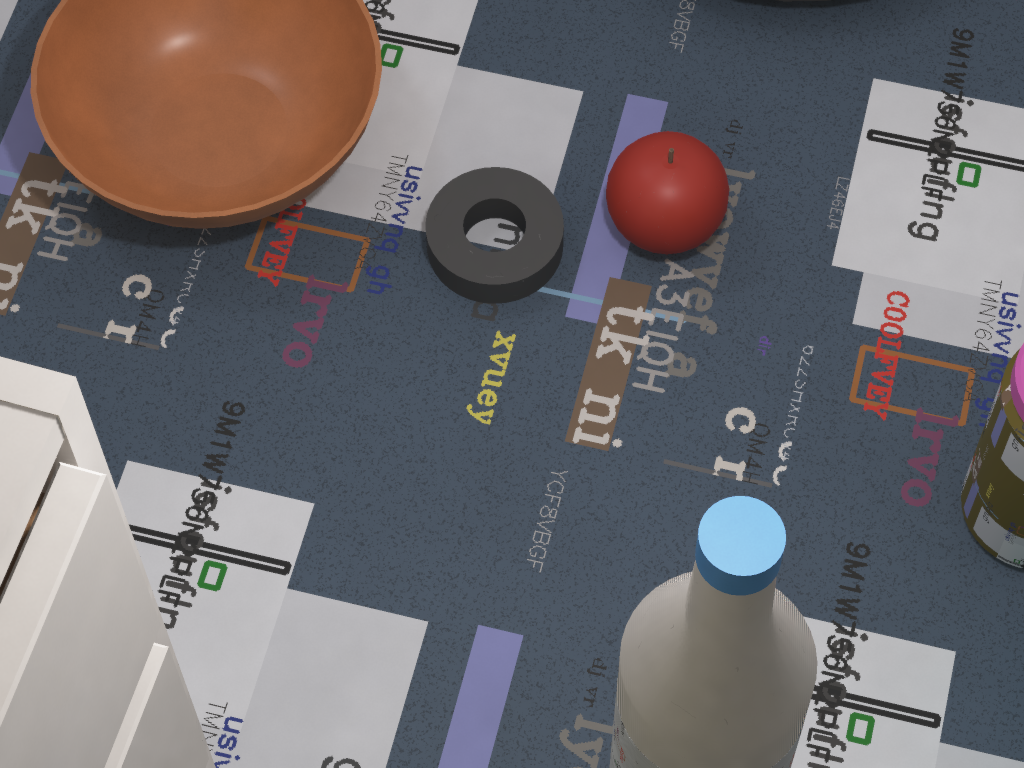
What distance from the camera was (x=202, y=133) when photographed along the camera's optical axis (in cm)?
124.4

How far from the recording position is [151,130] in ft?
4.086

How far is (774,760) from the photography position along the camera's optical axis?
0.920 metres

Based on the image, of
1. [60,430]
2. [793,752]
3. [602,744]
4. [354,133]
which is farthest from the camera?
[354,133]

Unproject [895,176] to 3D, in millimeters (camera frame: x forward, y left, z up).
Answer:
(1233, -200, 108)

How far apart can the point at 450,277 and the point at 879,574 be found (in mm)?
260

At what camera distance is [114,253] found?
121.5 cm

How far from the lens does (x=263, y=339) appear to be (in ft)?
3.904

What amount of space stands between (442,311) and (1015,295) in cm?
29.1

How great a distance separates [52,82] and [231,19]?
0.352 feet

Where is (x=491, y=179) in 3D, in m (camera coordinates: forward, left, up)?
(1.212, 0.011, 0.105)

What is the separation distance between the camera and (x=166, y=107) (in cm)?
125.2

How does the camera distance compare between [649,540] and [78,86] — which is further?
[78,86]

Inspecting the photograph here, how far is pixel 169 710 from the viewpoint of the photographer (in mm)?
670

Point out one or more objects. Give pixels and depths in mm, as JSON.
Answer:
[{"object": "bottle", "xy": [717, 655], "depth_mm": 859}]

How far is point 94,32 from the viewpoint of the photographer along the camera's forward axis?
48.79 inches

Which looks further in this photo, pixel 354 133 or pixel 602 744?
pixel 354 133

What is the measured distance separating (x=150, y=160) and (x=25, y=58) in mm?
101
